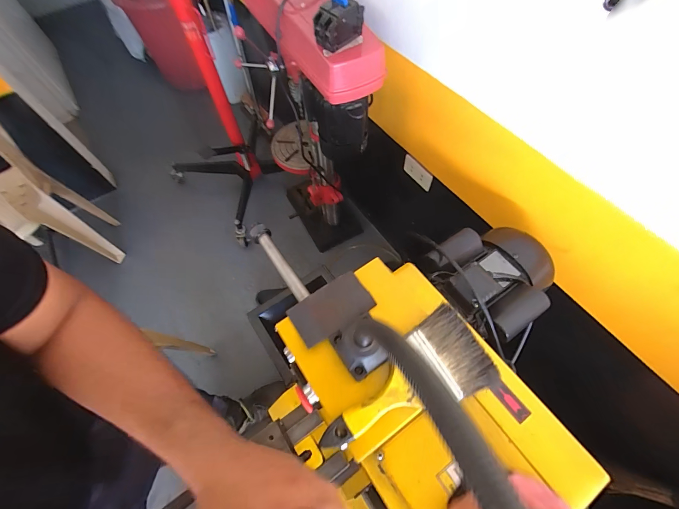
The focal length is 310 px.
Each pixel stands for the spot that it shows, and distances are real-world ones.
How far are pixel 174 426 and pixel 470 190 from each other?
3.292ft

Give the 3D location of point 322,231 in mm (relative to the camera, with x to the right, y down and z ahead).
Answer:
(-84, -114, 1500)

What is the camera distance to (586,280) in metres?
0.668

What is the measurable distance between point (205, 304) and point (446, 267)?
1233 mm

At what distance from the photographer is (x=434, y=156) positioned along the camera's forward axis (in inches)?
39.78

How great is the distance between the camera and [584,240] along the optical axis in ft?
2.133

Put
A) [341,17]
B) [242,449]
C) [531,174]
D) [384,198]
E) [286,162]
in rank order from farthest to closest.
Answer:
[384,198], [286,162], [531,174], [341,17], [242,449]

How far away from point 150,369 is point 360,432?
240mm

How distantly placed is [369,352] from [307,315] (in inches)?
4.37

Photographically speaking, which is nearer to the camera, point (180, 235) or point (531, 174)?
point (531, 174)

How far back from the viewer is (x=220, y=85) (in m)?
1.227

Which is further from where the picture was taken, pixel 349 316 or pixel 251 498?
pixel 349 316

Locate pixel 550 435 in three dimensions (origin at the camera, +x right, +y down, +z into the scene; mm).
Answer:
(303, 260, 441)

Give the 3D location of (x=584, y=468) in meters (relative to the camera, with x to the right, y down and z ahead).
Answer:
(0.339, 0.295, 0.425)

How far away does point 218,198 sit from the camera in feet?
5.688

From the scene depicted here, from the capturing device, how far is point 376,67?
63.8cm

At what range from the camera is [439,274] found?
61.6cm

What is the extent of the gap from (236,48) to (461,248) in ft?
5.198

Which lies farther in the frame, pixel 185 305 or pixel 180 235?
pixel 180 235

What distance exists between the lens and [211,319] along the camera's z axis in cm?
142.4

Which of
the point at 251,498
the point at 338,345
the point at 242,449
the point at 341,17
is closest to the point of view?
the point at 251,498

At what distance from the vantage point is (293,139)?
126.8cm

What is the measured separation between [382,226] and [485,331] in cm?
97.4
